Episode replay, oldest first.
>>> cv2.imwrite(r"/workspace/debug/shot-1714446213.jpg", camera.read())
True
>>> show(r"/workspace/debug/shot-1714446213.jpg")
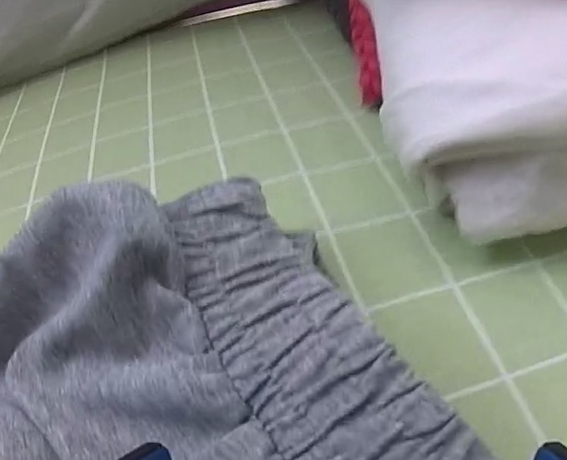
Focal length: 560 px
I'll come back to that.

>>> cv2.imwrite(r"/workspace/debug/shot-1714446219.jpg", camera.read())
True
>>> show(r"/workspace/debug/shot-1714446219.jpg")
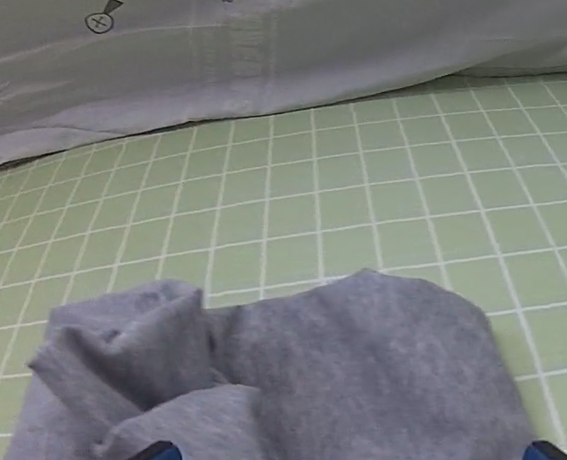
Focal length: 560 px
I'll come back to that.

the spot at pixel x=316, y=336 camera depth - 11.0 inches
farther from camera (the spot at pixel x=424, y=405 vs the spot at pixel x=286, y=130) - The spot at pixel x=286, y=130
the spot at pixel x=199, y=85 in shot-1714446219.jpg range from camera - 20.8 inches
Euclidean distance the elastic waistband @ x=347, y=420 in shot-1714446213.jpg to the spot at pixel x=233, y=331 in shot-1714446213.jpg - 1.7 inches
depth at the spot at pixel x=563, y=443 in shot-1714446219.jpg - 9.0 inches
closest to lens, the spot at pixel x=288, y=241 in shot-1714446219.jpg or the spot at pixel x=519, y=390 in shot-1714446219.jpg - The spot at pixel x=519, y=390 in shot-1714446219.jpg
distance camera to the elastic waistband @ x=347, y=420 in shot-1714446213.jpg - 5.4 inches
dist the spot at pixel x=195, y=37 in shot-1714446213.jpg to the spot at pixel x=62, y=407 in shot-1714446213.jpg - 14.1 inches
